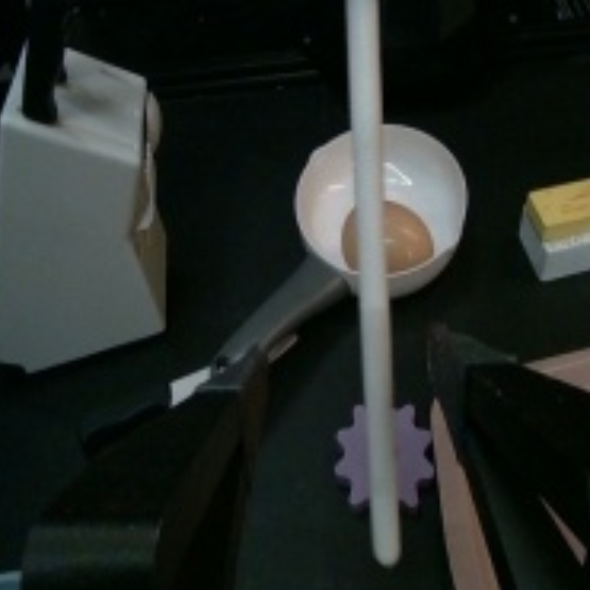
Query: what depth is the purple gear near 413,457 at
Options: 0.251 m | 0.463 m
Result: 0.251 m
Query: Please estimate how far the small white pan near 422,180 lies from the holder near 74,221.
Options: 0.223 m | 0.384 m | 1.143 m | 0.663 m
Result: 0.223 m
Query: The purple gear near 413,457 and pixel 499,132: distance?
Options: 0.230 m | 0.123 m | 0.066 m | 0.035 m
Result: 0.230 m
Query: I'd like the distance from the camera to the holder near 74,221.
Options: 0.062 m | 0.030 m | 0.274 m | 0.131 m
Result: 0.274 m
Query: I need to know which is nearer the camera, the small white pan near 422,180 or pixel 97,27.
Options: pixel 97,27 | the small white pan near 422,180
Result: the small white pan near 422,180
